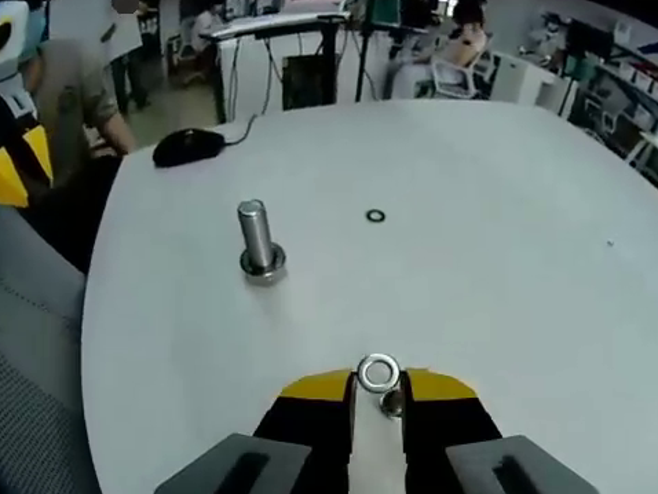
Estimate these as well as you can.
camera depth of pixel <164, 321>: 20.1 cm.
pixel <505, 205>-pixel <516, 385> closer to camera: Pixel <516, 385>.
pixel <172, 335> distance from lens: 19.3 cm.
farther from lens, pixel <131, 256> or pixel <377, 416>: Pixel <131, 256>.
